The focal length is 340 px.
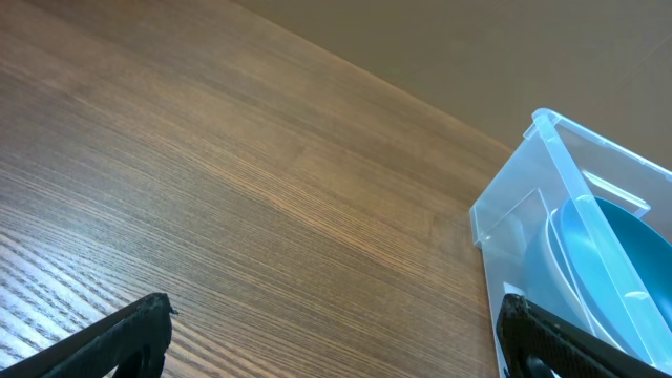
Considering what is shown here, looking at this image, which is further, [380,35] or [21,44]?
[380,35]

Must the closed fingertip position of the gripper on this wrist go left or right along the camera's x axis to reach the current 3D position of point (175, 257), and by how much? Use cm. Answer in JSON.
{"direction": "left", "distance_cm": 11.1}

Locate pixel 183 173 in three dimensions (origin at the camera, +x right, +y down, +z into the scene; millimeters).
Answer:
(-131, -14, 290)

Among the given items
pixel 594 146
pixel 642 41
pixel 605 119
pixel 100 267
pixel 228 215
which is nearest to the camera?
pixel 100 267

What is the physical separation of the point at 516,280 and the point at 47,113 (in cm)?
42.4

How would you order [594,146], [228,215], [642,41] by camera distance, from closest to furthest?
[228,215]
[594,146]
[642,41]

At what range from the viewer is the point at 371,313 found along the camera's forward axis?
0.265 m

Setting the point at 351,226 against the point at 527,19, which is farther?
the point at 527,19

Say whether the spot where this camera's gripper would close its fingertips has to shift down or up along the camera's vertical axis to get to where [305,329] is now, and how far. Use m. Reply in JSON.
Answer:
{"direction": "down", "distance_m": 0.063}

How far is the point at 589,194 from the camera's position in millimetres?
238

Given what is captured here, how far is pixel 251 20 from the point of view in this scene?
0.556m

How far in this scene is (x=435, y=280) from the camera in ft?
1.033

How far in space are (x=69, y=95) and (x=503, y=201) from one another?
424 mm

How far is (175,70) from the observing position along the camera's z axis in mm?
385

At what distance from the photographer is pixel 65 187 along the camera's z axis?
0.241 m

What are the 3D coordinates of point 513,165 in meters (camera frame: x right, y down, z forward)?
(0.182, -0.025, 0.350)

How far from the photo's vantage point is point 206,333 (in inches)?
8.30

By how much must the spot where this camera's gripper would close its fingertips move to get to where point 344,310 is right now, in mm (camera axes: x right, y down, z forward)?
(7, 58, 163)

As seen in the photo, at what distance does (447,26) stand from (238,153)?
39.2 cm

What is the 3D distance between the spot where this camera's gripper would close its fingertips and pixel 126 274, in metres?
0.182

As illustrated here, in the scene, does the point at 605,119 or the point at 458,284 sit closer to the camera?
the point at 458,284

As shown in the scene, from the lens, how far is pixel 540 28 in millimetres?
493

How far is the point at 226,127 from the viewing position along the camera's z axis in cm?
35.1

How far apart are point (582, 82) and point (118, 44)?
2.093 ft

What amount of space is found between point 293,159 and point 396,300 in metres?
0.173

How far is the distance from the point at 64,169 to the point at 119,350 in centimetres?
24.0

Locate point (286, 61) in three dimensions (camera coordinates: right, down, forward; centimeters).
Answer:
(-7.5, -18.9, 49.9)
